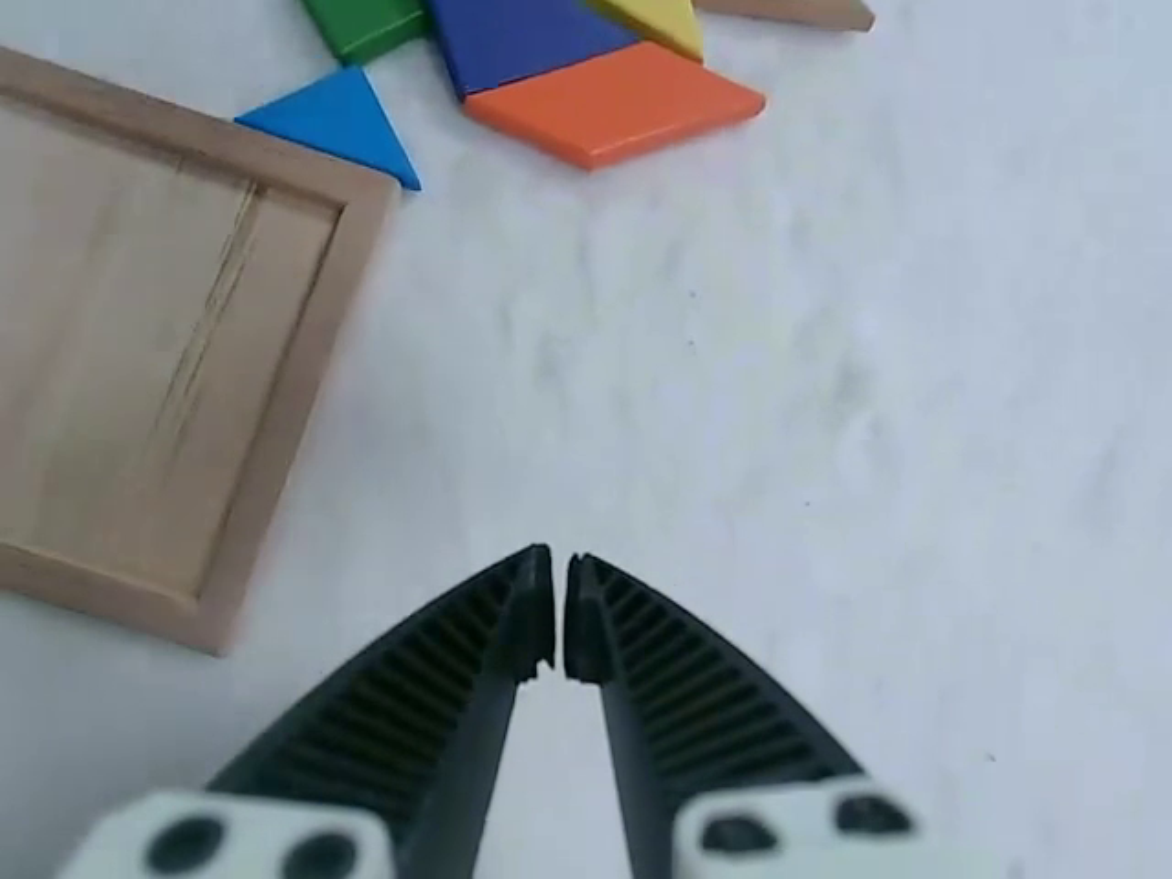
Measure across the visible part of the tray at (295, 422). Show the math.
Physical span ≈ 12.2 cm
Edges: (42, 600), (203, 113)
Span in pixels = √((203 − 42)² + (600 − 113)²) = 513 px
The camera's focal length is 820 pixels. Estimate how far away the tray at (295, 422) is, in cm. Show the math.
Distance from the camera = focal length × physical span ÷ span in pixels = 820 × 12.2 ÷ 513 = 19.5 cm
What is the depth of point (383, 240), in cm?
20.6
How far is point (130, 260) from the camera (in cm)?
20.2
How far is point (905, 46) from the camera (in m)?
0.215
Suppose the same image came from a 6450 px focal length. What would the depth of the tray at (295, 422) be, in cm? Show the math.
Distance from the camera = focal length × physical span ÷ span in pixels = 6450 × 12.2 ÷ 513 = 153.4 cm
